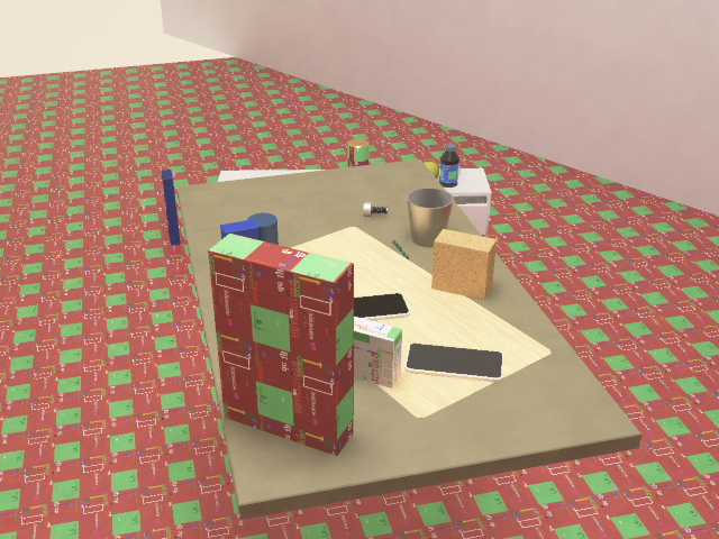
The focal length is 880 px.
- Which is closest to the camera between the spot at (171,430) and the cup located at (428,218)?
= cup located at (428,218)
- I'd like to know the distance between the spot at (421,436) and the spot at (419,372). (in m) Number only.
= 0.14
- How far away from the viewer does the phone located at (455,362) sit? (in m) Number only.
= 1.39
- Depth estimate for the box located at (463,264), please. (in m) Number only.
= 1.54
